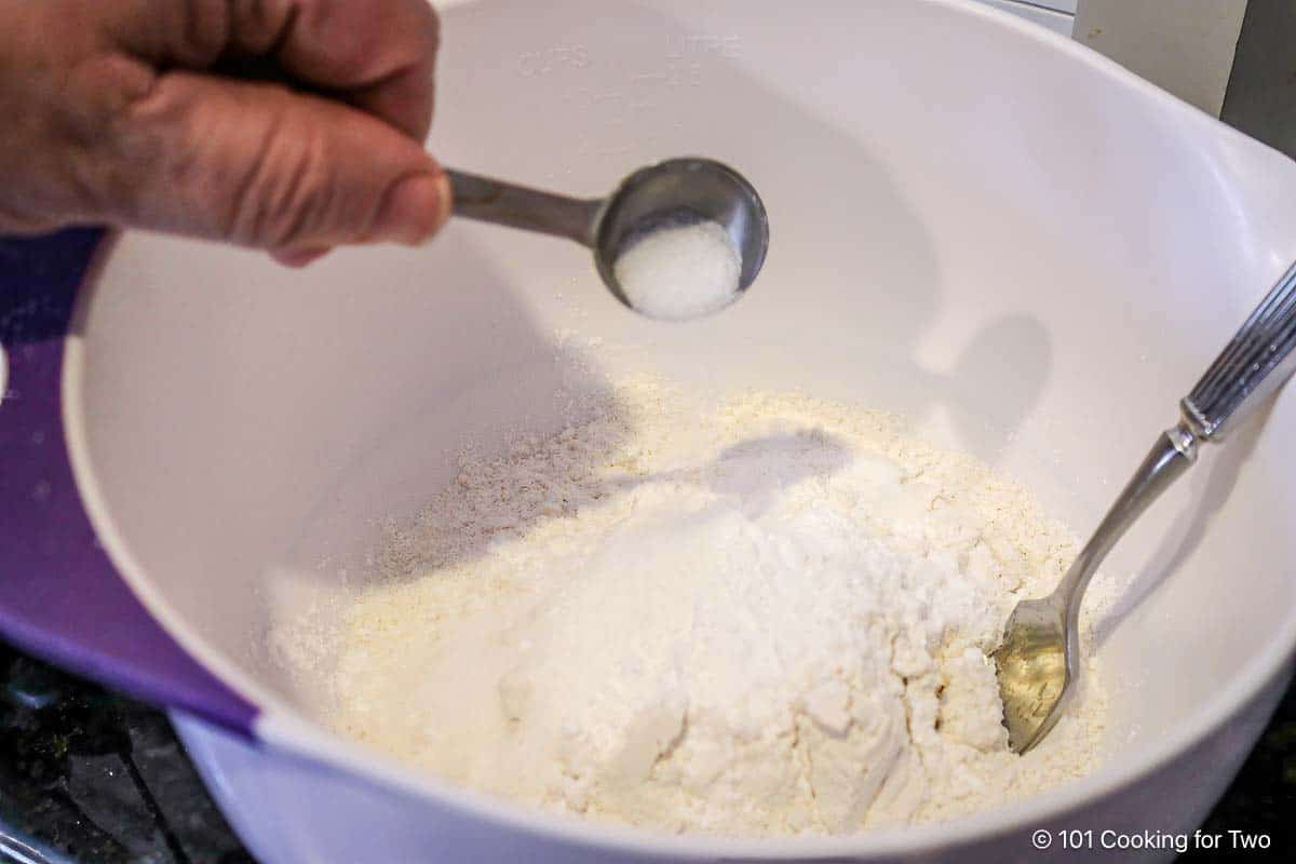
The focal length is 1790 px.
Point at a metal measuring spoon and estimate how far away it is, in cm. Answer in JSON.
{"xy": [630, 213], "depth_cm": 34.7}
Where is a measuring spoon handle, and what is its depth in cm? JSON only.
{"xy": [524, 207], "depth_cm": 32.2}
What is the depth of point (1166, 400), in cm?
37.3
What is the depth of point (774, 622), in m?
0.345
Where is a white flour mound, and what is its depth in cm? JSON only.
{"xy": [714, 621], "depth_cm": 34.4}
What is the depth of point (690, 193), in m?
0.358
